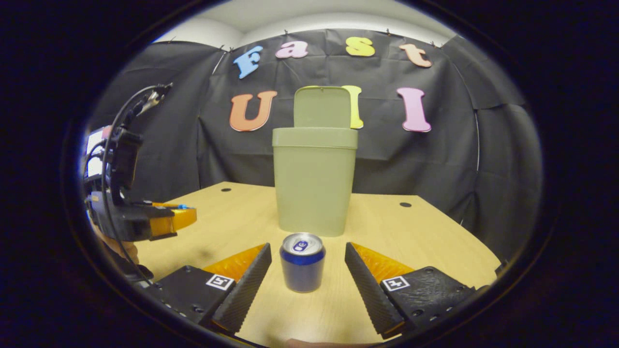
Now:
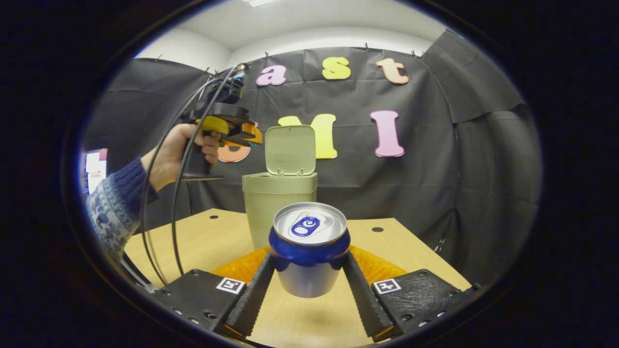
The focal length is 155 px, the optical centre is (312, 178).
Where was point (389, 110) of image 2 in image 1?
[415, 88]
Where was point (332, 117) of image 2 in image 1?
[358, 89]
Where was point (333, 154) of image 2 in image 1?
[359, 125]
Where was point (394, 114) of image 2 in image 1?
[420, 92]
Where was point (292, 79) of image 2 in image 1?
[315, 53]
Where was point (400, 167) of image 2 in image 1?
[425, 144]
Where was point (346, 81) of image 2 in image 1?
[370, 59]
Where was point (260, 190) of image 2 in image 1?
[297, 143]
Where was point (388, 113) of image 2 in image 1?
[414, 91]
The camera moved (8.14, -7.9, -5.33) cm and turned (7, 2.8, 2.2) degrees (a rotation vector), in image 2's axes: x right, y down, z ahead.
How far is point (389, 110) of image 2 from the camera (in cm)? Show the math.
Same point in image 1: (415, 88)
Lens distortion: too large to triangulate
Depth by eye ≈ 70.8 cm
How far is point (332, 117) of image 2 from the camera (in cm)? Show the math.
Same point in image 1: (358, 89)
Lens distortion: too large to triangulate
Depth by eye ≈ 81.7 cm
